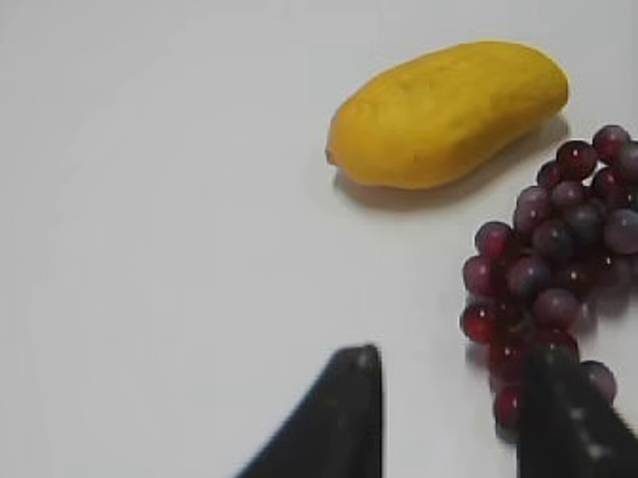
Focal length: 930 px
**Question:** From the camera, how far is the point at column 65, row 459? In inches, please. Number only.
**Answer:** 14.7

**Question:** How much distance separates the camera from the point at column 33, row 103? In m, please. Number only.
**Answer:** 0.499

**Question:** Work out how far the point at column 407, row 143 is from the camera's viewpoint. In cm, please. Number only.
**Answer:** 40.4

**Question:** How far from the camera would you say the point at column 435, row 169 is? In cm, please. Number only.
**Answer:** 41.1

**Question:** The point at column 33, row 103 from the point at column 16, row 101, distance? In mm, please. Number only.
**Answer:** 9

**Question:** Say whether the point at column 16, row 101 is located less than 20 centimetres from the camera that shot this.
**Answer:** nope

